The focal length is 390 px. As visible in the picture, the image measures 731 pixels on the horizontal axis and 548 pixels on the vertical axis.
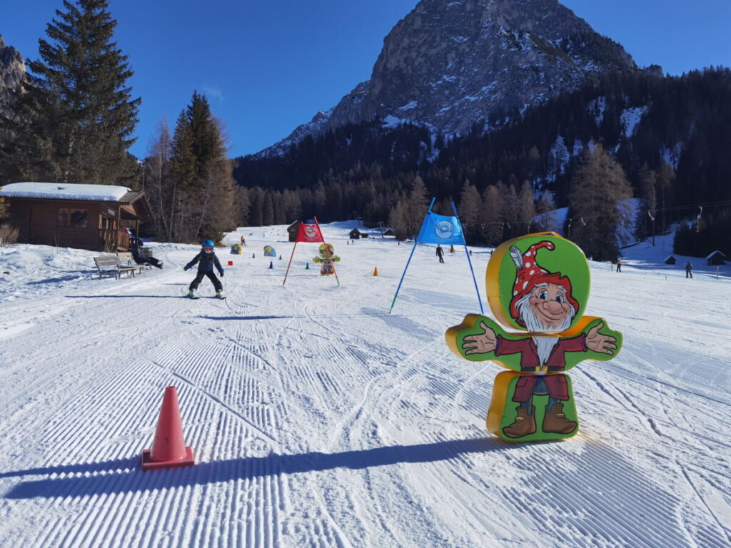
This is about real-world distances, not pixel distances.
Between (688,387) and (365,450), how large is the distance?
4.36 meters

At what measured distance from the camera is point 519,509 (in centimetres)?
247

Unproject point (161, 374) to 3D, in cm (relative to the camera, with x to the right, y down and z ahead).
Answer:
(-260, 128, 497)

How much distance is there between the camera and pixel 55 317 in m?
7.99

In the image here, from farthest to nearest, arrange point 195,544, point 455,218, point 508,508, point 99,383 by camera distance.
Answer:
point 455,218 → point 99,383 → point 508,508 → point 195,544

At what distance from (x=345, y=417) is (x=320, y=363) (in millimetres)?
1873

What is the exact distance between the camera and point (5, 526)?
85.8 inches

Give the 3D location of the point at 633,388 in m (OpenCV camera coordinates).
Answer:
(3.31, 1.42, 4.81)

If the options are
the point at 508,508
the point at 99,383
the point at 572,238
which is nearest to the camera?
the point at 508,508

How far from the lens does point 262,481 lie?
2.69 metres

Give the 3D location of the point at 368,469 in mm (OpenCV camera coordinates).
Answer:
(24, 1447, 2875)

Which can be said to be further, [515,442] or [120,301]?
[120,301]

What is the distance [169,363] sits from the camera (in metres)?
5.43

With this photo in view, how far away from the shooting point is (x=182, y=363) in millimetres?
5457

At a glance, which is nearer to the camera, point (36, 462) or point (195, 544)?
point (195, 544)

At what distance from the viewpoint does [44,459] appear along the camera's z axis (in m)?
2.88

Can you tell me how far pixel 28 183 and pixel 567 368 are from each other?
94.9 feet

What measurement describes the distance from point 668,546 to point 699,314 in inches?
436

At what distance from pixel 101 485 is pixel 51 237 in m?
26.1

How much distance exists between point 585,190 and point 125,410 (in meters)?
46.7

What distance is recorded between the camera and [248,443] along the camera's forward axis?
10.6 feet

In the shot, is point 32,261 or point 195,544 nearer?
point 195,544

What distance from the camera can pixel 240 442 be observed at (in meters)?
3.23
